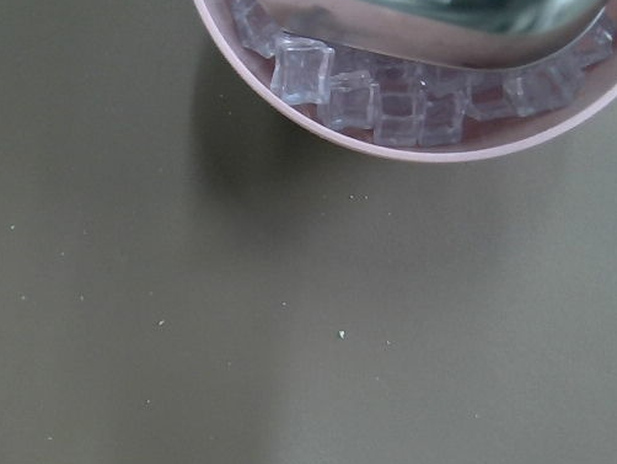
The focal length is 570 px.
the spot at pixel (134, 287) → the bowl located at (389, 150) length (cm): 16.8
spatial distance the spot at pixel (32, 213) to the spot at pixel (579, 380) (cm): 31.1
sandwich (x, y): not found
